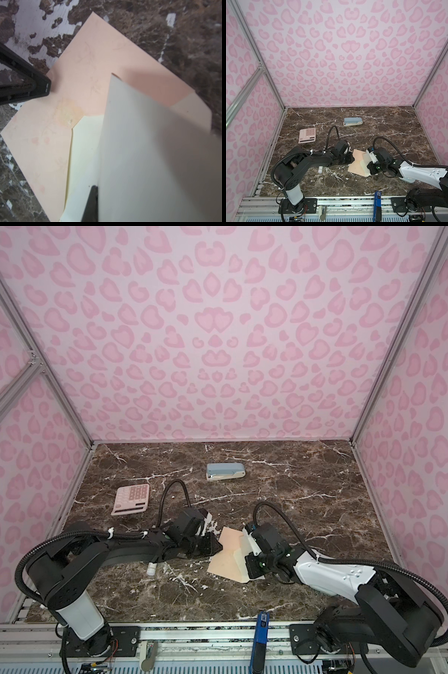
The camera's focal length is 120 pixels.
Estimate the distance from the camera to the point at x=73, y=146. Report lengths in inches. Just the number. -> 4.4
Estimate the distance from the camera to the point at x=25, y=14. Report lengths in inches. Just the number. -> 5.6
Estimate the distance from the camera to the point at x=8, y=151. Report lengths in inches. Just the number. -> 5.0
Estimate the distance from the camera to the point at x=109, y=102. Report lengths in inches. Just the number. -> 4.3
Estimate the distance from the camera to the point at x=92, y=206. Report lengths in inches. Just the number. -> 2.7
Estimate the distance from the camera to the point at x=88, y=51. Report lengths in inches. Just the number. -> 4.7
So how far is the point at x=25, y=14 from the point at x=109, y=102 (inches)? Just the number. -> 5.9
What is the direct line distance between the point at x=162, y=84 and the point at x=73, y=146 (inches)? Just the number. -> 3.6
